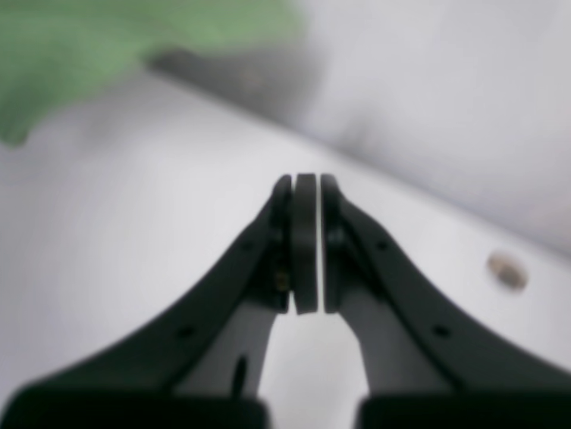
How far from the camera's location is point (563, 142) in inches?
16.31

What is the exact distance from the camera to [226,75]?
0.566m

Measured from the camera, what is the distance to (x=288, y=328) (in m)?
0.369

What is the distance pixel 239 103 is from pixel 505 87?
0.417m

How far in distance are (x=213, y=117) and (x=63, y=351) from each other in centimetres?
37.6

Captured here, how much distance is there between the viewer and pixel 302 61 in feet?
1.618

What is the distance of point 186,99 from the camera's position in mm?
556

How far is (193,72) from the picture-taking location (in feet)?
1.931

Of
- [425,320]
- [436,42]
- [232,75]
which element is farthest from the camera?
[232,75]

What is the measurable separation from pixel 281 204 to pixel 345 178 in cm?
44.7

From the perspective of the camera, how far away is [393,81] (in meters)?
0.458

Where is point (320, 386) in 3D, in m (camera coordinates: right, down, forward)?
(0.037, 0.181, 0.341)

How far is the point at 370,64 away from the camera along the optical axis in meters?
0.454

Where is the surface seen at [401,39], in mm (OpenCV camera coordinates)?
(154, -230, 416)

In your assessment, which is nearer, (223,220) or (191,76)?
(223,220)

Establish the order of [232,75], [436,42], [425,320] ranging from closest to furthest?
[425,320] → [436,42] → [232,75]

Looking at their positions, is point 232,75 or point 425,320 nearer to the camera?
point 425,320

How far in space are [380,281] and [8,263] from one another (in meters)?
0.414

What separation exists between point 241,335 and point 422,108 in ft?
1.589

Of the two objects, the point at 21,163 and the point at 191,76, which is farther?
the point at 191,76

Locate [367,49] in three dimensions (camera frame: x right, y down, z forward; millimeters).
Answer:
(114, -228, 442)

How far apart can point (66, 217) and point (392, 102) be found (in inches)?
17.77

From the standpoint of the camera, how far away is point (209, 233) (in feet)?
1.372
